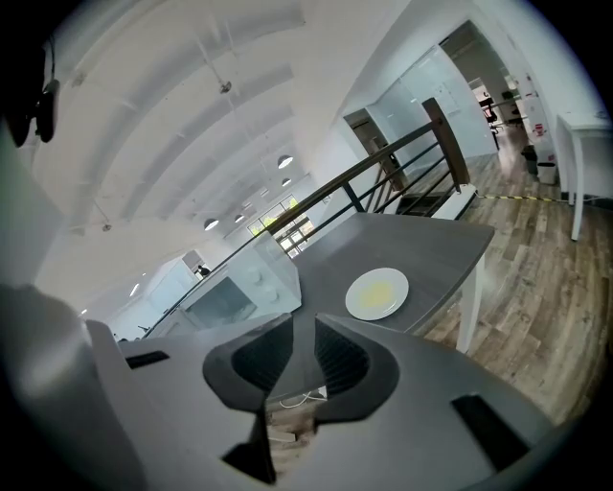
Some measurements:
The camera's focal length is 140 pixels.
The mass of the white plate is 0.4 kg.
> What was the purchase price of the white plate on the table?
The photo cannot show its price.
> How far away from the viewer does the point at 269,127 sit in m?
About 3.75 metres
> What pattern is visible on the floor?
Wood-grain planks
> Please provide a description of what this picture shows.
A gripper is positioned before a grey table holding a round white plate with a yellow area and a white box-shaped appliance, beside a dark railing in a bright room with a wood-look floor.
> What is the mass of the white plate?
0.4 kg
